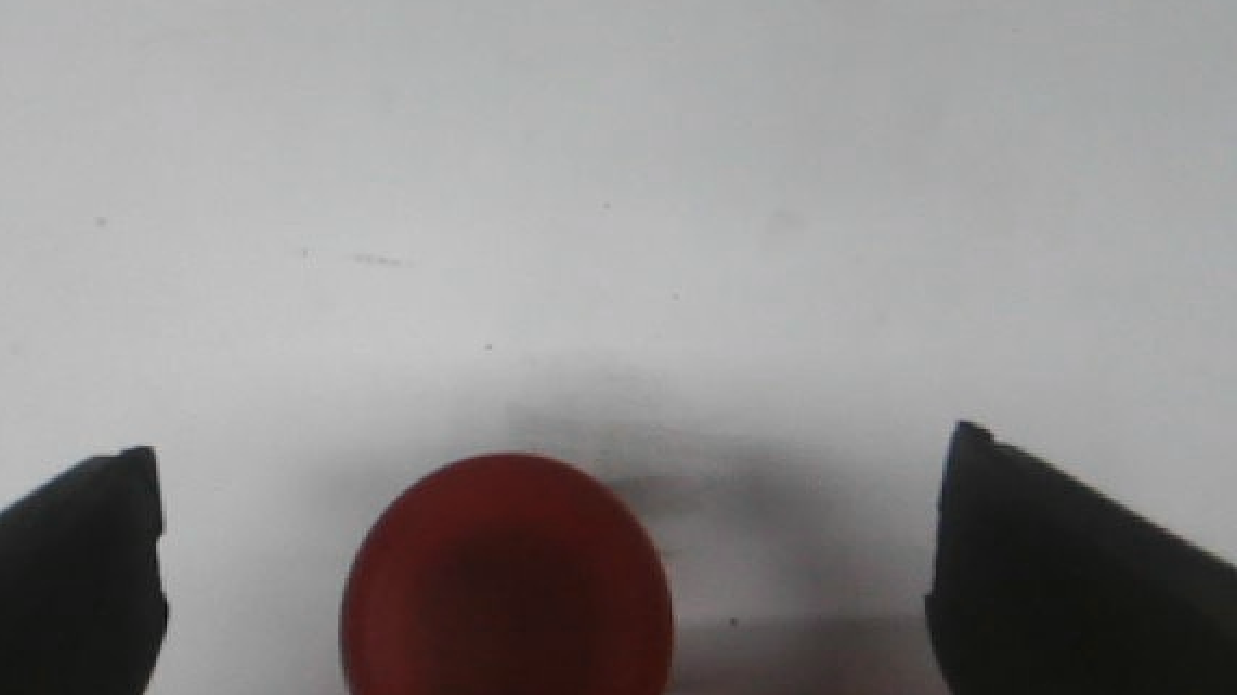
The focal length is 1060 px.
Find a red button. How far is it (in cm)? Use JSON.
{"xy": [508, 622], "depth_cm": 12.2}
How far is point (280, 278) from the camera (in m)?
0.210
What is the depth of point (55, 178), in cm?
21.4
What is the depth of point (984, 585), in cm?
9.9
